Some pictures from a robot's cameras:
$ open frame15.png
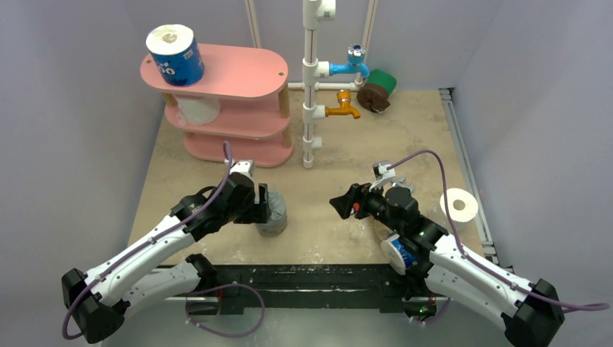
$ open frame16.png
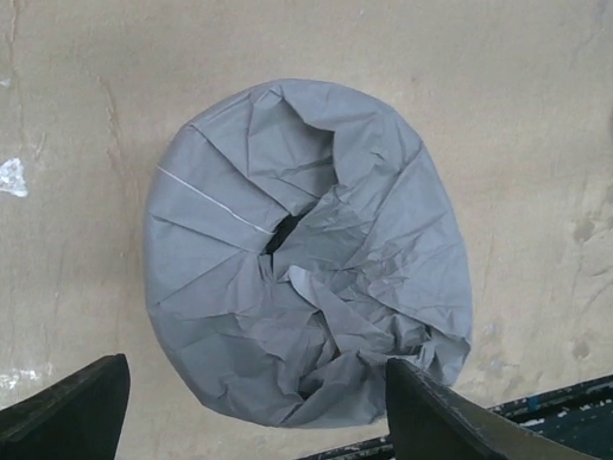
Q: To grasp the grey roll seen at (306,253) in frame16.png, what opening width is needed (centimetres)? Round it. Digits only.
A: 10
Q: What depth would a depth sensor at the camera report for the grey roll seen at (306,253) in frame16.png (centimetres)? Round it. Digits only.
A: 16
